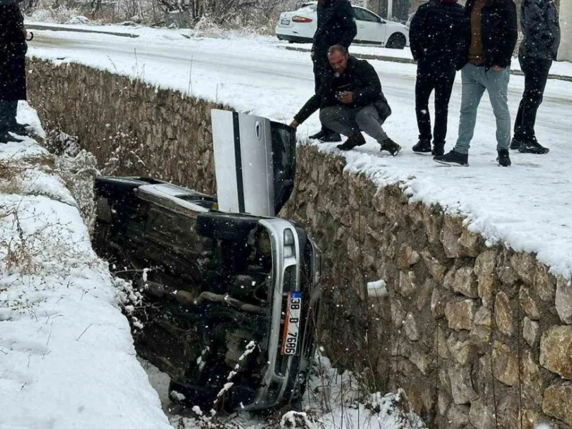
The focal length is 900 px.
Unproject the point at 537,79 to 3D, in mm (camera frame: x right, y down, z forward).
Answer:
(2137, -1151, 7703)

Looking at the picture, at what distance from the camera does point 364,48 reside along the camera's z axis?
70.6 feet

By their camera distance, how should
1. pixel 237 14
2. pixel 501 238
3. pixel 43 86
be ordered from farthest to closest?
pixel 237 14
pixel 43 86
pixel 501 238

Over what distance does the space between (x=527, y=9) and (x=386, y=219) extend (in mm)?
2404

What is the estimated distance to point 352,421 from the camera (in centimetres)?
623

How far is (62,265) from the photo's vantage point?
219 inches

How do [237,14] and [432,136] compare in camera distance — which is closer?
[432,136]

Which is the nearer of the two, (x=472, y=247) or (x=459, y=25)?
(x=472, y=247)

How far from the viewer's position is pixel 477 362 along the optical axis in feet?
17.4

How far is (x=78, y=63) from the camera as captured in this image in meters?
14.8

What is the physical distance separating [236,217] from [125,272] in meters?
1.61

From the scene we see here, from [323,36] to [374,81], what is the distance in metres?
0.93

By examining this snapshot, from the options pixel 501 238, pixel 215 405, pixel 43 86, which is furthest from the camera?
pixel 43 86

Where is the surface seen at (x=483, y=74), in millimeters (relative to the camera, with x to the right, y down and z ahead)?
(1544, -1094, 7068)

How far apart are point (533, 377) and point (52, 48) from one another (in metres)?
15.0

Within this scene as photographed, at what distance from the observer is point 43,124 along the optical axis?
15.3 meters

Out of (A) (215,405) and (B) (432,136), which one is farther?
(B) (432,136)

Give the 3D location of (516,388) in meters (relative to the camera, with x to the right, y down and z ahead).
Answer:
(1.23, 0.93, 4.85)

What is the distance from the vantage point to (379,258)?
6.91 meters

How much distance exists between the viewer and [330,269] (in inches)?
312

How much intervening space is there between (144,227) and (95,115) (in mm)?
7153

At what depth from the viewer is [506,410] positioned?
4.93 meters

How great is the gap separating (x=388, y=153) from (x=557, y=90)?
6.21 meters
